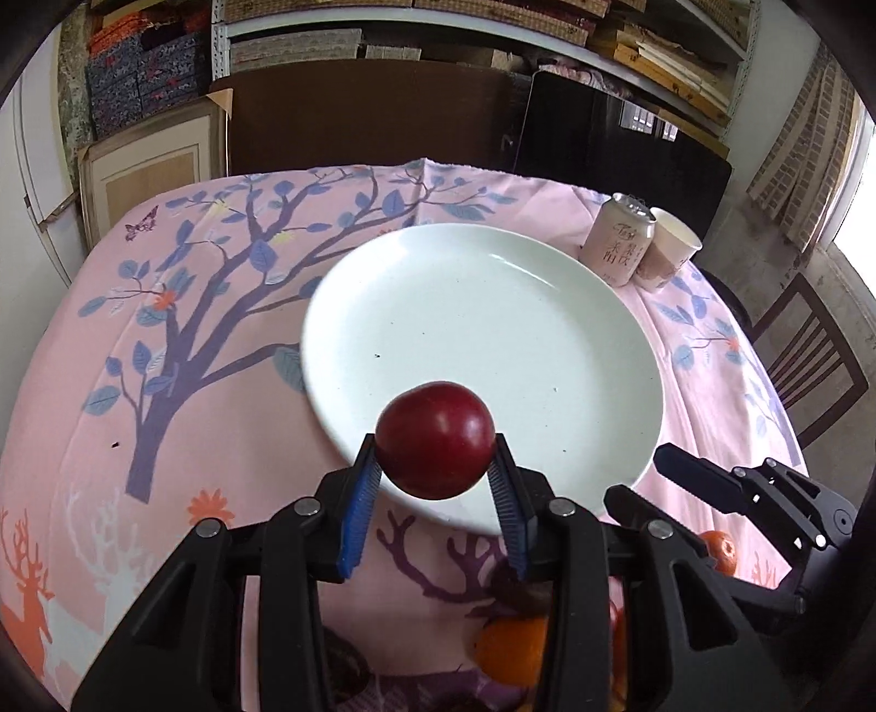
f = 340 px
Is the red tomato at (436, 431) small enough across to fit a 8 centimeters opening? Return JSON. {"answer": true}
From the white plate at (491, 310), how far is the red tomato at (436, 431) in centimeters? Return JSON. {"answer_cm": 18.5}
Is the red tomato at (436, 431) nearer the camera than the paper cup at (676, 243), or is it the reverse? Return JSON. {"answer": "red tomato"}
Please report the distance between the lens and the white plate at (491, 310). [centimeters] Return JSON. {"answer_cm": 26.3}
